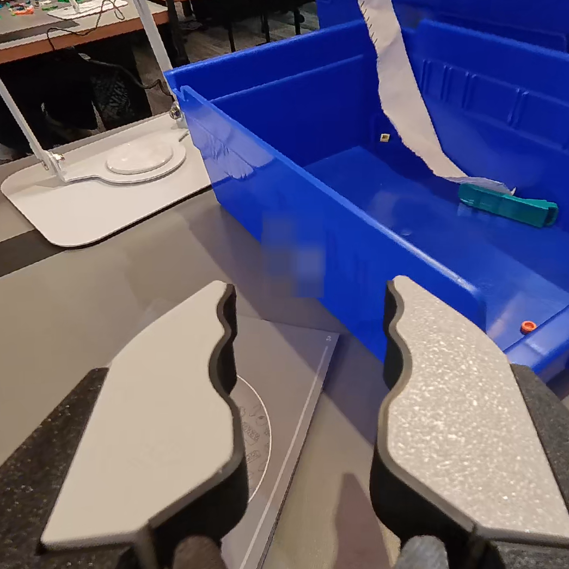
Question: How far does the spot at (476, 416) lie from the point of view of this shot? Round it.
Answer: roughly 8cm

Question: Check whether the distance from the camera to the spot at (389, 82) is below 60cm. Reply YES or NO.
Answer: YES

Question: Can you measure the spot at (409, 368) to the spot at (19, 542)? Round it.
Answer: roughly 7cm

